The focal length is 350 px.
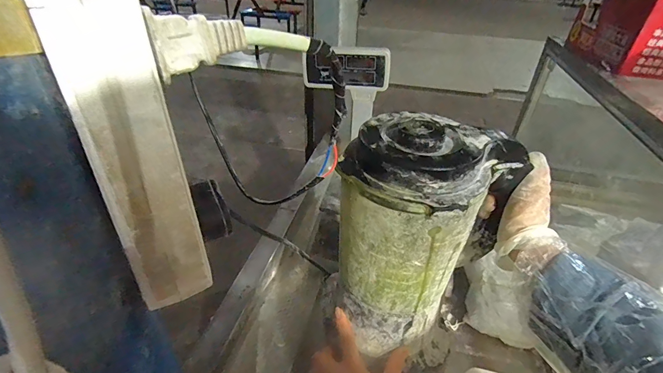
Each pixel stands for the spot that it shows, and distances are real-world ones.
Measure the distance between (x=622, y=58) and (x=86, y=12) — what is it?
0.790 metres

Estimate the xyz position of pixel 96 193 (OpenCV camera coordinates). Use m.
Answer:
(-0.089, 0.003, 0.132)

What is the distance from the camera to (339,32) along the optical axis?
1.124 metres

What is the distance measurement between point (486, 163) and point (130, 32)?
0.327 meters

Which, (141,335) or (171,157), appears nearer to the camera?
(171,157)

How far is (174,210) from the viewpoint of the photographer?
0.148 meters

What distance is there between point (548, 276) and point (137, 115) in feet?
1.151

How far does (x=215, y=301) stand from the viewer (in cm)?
62.2

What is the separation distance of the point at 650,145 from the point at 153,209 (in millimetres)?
592

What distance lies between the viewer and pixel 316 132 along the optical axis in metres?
1.259

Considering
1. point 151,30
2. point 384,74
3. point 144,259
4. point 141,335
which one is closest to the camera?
point 151,30

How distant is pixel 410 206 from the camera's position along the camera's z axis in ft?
0.985

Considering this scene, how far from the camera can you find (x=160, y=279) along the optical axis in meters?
0.156

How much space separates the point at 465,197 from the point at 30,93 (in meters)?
0.290

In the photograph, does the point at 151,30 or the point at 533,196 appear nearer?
the point at 151,30

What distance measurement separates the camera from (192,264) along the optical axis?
16.1 cm

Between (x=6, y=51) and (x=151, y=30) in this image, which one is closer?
(x=6, y=51)

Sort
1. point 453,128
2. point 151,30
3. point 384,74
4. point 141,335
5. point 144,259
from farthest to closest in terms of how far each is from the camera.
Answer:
point 384,74
point 453,128
point 141,335
point 144,259
point 151,30

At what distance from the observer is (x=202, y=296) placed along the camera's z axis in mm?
603

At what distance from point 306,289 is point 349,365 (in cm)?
37.0

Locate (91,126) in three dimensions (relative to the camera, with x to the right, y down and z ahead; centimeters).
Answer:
(-8.4, -2.1, 12.1)

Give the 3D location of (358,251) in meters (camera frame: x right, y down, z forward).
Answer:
(0.028, 0.069, 0.366)

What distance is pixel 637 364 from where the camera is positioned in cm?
24.4
